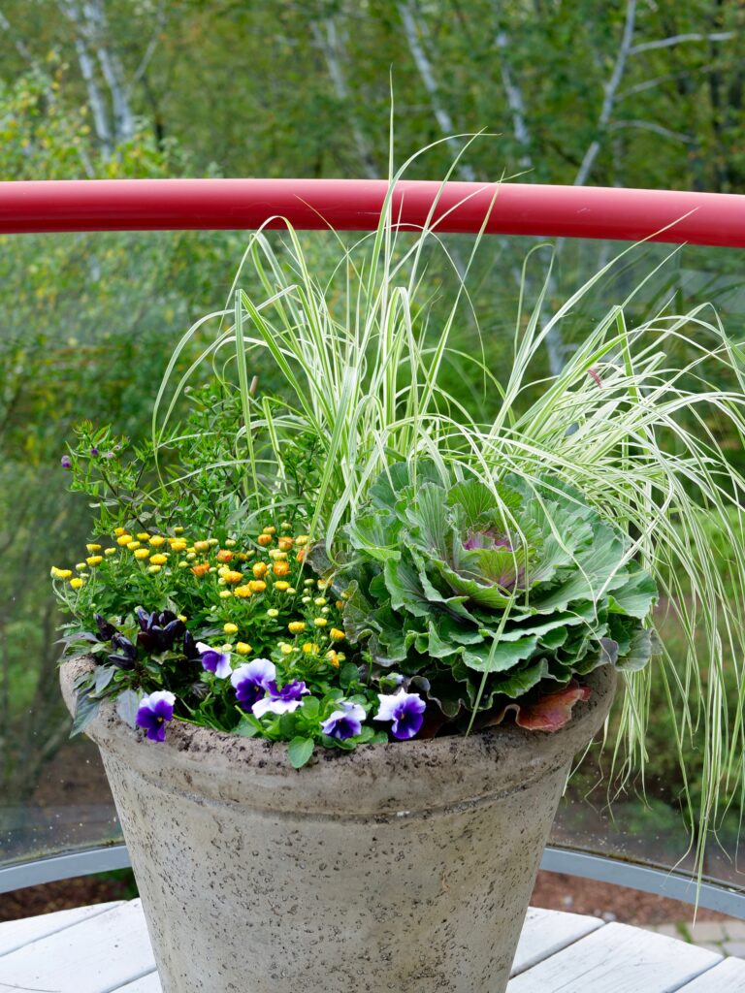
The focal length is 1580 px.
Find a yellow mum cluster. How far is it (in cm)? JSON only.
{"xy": [237, 581], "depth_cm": 135.0}
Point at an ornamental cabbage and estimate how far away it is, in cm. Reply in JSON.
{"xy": [492, 587], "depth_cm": 125.5}
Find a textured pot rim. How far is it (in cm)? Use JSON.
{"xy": [345, 770], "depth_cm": 121.1}
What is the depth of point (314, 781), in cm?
120.9
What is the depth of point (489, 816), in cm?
128.1
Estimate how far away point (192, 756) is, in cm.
123.7
